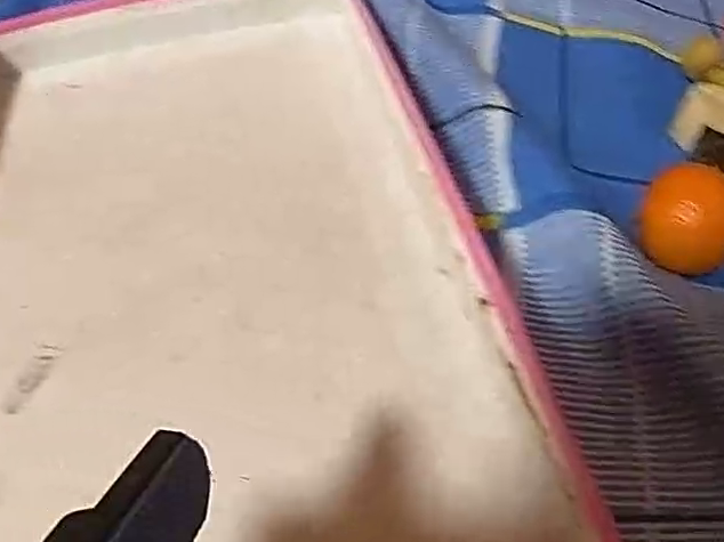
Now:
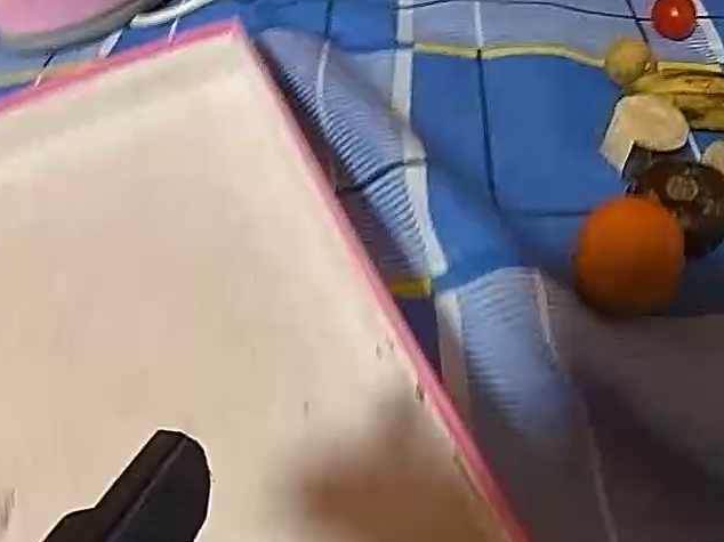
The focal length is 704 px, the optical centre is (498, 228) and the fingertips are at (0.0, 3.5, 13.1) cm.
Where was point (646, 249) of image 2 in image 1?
[708, 215]
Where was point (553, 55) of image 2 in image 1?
[633, 43]
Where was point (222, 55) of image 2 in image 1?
out of view
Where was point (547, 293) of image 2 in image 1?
[612, 239]
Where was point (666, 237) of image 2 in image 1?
out of view
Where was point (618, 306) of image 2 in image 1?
[676, 265]
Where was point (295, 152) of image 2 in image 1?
[384, 83]
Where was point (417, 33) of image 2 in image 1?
[507, 5]
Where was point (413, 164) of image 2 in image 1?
[498, 110]
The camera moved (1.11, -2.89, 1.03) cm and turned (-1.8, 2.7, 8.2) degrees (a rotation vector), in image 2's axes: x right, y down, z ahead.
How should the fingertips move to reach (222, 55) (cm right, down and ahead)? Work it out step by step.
In image 1: out of view, so can't triangulate
Depth ≈ 29.6 cm
Right of the camera ≈ -12.6 cm
Down from the camera ≈ -7.9 cm
Offset = (right, down, depth) - fingertips = (-12.6, -7.9, 29.6) - (0.0, 3.5, 13.1) = (-12.6, -11.4, 16.5) cm
Would closing now pinch that exact spot? no
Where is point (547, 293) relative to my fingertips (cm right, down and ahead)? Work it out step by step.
In image 1: (612, 239)
Lens distortion: small
With the camera's turn undone = (612, 239) rotated by (1.8, -2.7, -8.2) degrees = (577, 203)
Disparity in y = 203 - 293 = -90 px
Pixels from centre = 203 - 228 = -25 px
Depth = (focal length × move down - pixels from centre × move ahead) / disparity = (704 × (-2.89) - (-25) × 1.03) / (-90) = (-2034.56 - (-25.75)) / (-90) = -2008.81 / (-90) = 22.3 cm
Right of the camera = (x - centre x) × depth / focal length = (547 - 498) × 22.3 / 704 = 1.6 cm
Down from the camera = (y - centre y) × depth / focal length = (293 - 228) × 22.3 / 704 = 2.1 cm
Offset = (right, down, depth) - fingertips = (1.6, 2.1, 22.3) - (0.0, 3.5, 13.1) = (1.6, -1.4, 9.2) cm
Would closing now pinch that exact spot? no
